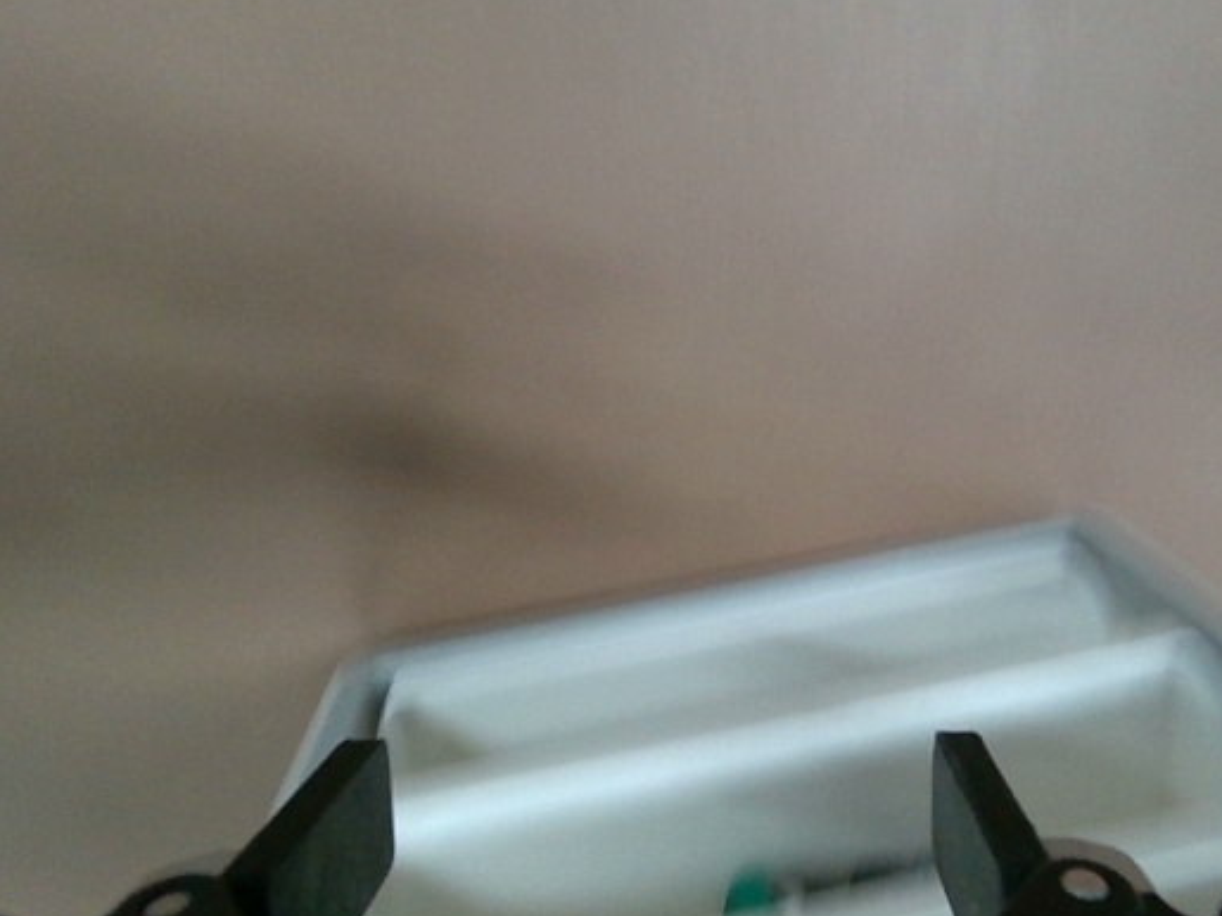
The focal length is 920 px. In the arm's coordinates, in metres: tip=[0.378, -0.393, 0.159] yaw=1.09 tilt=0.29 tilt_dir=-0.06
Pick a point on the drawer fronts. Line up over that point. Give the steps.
Drawer fronts: at (788, 708)
Going straight down, the gripper lands at: (633, 422)
Error right in the image ≈ 0.039 m
Error up in the image ≈ -0.060 m
Image right, in the arm's axes = (cos(yaw), sin(yaw)) = (cos(1.09), sin(1.09)) = (0.462, 0.887)
Image up, in the arm's axes = (-sin(yaw), cos(yaw)) = (-0.887, 0.462)
Move = error right × image right + error up × image up = 0.039 × (0.462, 0.887) + (-0.060) × (-0.887, 0.462) = (0.071, 0.007) m
New position = tip + move = (0.378, -0.393) + (0.071, 0.007) = (0.449, -0.386) m
Length of the move = √(0.071² + 0.007²) = 0.071 m
Lined up before the move (within 0.02 m)? 0.071 ≥ 0.02, so no
